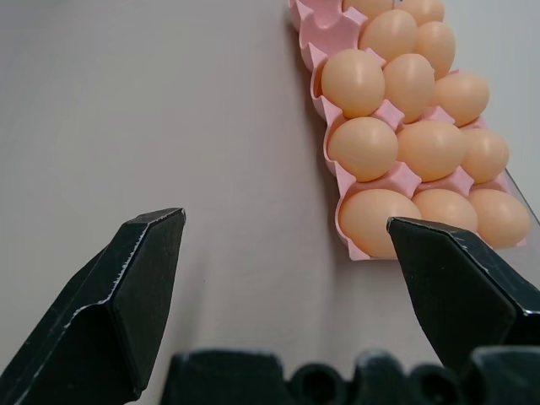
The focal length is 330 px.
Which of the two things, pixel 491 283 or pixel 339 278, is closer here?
pixel 491 283

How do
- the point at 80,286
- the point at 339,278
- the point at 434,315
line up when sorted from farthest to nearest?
1. the point at 339,278
2. the point at 434,315
3. the point at 80,286

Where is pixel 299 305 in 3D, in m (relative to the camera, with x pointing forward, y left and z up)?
(0.183, -0.019, -0.057)

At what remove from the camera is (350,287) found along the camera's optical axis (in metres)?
0.197

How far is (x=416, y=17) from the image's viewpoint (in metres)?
0.274

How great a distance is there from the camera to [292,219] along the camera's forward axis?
0.206 metres

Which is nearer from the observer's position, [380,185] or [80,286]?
[80,286]

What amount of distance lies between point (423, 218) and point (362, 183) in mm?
40

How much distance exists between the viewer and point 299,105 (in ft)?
0.820

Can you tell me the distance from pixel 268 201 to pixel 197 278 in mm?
64

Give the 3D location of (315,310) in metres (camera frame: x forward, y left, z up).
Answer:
(0.184, -0.028, -0.060)

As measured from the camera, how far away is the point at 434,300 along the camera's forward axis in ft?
0.258

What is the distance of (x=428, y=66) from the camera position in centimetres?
22.5

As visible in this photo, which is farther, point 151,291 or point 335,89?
point 335,89

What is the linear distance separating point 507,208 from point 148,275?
0.223m

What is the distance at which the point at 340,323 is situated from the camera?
0.607ft

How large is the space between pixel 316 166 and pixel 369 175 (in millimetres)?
45

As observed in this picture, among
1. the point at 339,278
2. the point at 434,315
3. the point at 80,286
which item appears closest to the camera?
the point at 80,286

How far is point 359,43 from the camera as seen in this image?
25.5 cm

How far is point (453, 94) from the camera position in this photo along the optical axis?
237 millimetres

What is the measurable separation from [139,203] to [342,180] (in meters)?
0.115

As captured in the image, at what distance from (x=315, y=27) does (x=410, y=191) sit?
0.483 ft

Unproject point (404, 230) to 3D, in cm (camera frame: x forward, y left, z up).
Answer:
(9.3, -3.9, -0.8)
